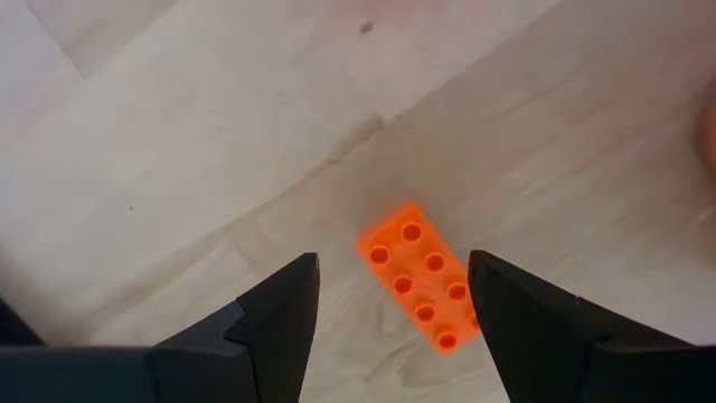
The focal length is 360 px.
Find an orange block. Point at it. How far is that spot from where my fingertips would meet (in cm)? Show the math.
Where the fingertips would meet: at (394, 268), depth ≈ 11.0 cm
Orange block: at (422, 275), depth ≈ 15.0 cm
Forward = object depth − fingertip depth = 15.0 − 11.0 = 4.0 cm
Right of the fingertips ≈ 1.5 cm
Down from the fingertips ≈ 1.0 cm
Total distance = √(forward² + right² + down²) = √(4.0² + 1.5² + 1.0²) = 4.4 cm
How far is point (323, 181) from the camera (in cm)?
16.3
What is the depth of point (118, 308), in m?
0.18
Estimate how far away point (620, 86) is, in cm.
15.1
